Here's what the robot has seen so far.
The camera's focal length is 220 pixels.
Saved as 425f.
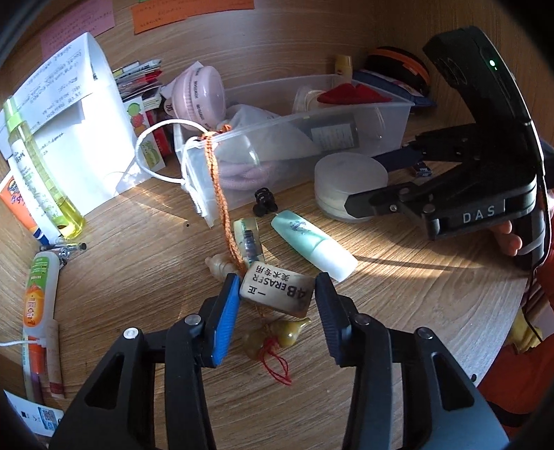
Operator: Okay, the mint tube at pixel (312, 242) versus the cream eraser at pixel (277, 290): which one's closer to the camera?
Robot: The cream eraser
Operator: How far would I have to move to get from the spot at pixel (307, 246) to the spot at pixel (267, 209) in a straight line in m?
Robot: 0.055 m
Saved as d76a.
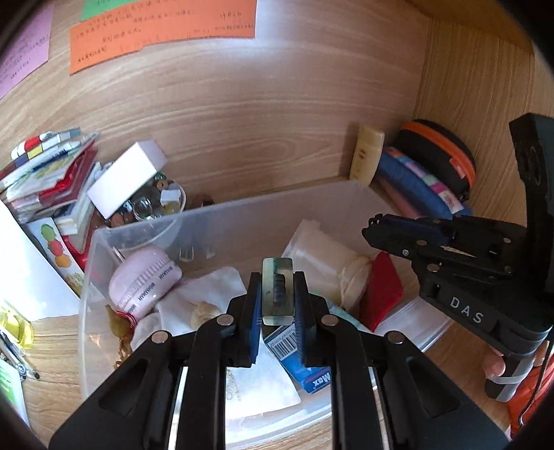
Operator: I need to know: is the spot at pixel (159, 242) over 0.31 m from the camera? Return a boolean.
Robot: False
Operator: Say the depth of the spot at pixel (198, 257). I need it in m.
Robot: 0.204 m
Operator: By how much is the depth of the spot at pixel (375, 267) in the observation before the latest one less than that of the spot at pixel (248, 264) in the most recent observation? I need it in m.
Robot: 0.073 m
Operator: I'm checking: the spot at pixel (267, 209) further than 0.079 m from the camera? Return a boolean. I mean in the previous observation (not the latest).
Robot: True
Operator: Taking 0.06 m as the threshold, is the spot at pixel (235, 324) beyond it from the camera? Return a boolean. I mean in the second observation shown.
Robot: True
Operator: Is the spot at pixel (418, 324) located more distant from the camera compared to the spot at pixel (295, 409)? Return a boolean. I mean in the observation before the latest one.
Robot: True
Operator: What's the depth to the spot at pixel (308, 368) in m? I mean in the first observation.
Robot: 0.104 m
